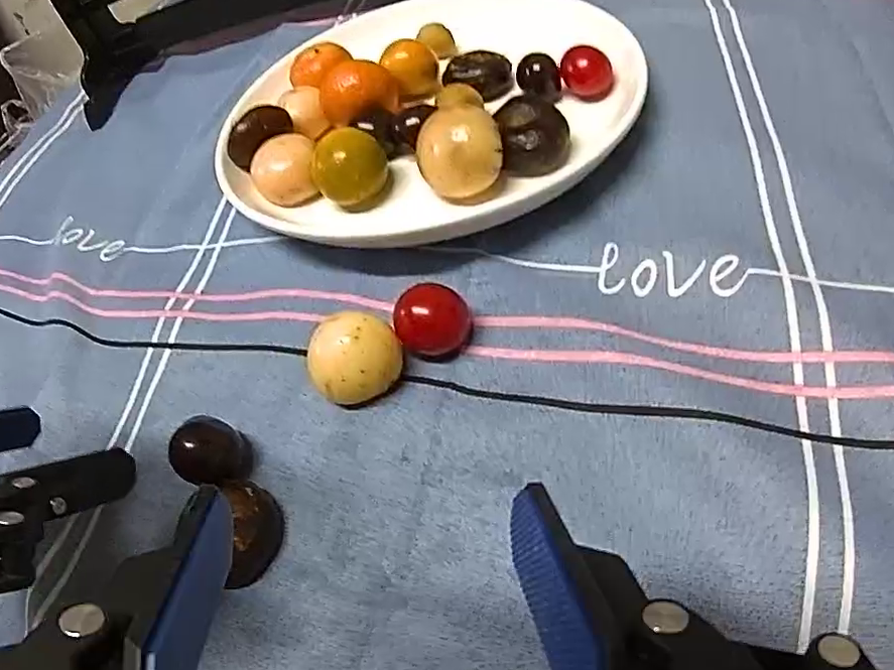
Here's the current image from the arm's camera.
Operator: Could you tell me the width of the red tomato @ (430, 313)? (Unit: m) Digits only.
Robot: 0.032
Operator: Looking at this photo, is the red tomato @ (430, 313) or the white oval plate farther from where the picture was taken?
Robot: white oval plate
